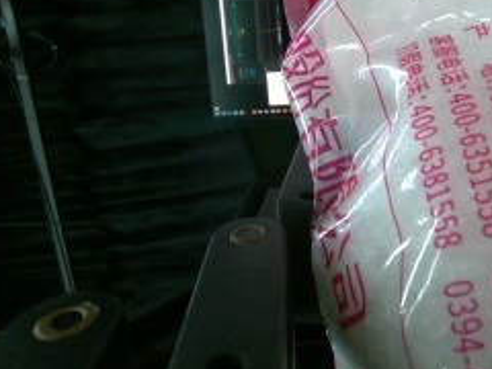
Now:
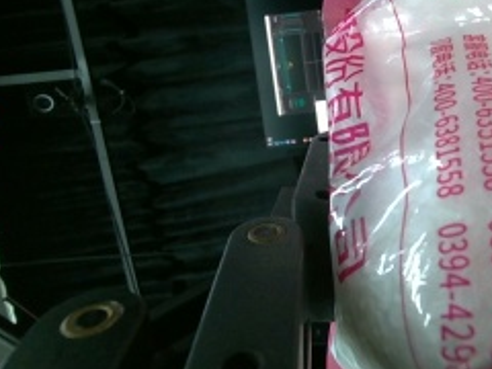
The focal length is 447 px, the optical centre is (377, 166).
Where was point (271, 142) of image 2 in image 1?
[218, 111]
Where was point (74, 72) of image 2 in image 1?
out of view
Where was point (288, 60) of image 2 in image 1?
[239, 27]
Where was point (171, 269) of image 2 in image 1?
[105, 239]
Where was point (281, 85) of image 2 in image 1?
[232, 52]
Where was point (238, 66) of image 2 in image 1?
[186, 30]
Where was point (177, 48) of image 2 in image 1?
[119, 4]
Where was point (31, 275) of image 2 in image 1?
out of view
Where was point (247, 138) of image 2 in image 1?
[193, 106]
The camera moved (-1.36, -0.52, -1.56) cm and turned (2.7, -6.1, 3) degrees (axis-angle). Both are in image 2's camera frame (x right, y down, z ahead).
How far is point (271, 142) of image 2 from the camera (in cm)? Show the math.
Match in image 1: (218, 111)
Lens distortion: small
Corrected for the turn = (218, 111) rotated by (-2.7, 6.1, -3) degrees = (268, 141)
Shift in x = 268 - 271 = -3 px, too small to triangulate
Depth by eye: about 284.2 cm
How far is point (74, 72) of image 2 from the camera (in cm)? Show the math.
Match in image 1: out of view, so can't triangulate
Depth by eye: about 317.1 cm
